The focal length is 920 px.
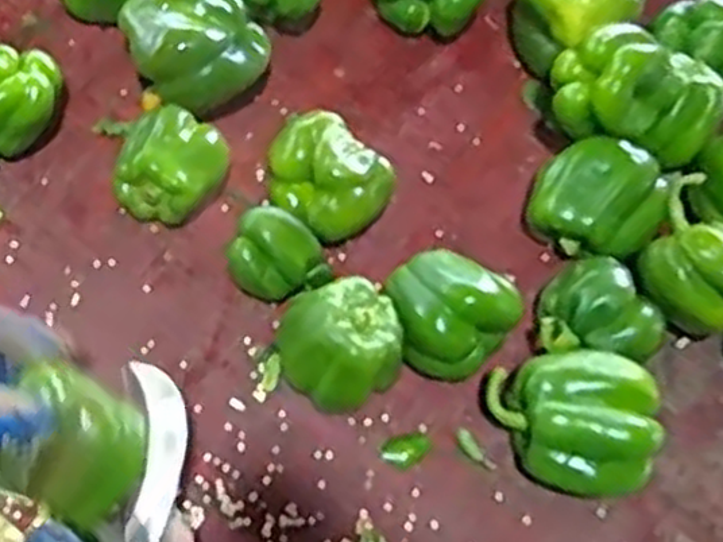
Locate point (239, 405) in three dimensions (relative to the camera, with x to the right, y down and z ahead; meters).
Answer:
(-0.081, 0.084, 0.591)

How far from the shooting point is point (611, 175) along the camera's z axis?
635 millimetres

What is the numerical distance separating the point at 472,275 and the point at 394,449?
120mm

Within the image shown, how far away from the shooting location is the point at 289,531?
571 mm

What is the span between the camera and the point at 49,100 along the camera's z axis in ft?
1.938

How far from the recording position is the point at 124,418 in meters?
0.458

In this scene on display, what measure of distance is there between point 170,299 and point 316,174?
128 mm

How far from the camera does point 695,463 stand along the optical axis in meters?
0.646

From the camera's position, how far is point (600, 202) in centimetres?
63.4

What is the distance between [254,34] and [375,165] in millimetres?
126

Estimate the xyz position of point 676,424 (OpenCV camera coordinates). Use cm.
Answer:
(18.9, 9.2, 64.6)

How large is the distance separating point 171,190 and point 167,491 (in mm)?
206

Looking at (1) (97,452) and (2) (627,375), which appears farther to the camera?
(2) (627,375)

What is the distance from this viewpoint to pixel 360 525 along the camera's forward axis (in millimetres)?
583

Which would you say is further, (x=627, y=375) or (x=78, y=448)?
(x=627, y=375)

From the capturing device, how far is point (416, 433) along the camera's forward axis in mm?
614

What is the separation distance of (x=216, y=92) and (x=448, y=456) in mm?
280

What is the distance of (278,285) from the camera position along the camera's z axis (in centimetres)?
59.3

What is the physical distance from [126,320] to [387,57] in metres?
0.295

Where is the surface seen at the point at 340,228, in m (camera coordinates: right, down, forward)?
(-0.017, -0.029, 0.621)
